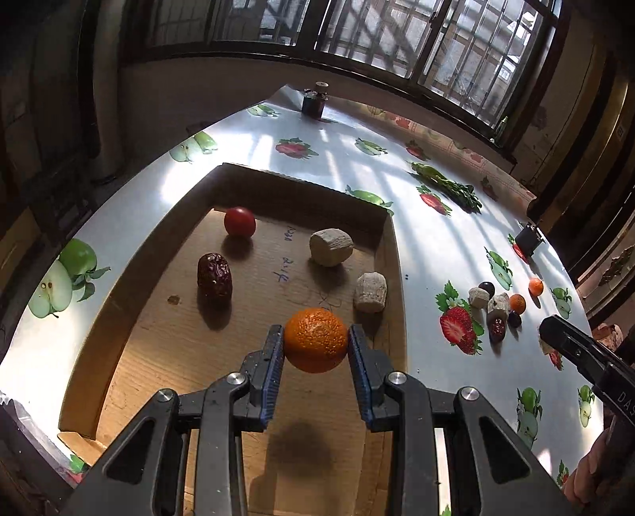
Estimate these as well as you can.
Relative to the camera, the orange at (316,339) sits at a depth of 4.2 inches.
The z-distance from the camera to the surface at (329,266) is 9.3 inches.
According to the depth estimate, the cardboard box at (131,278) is 5.7 inches from the camera.
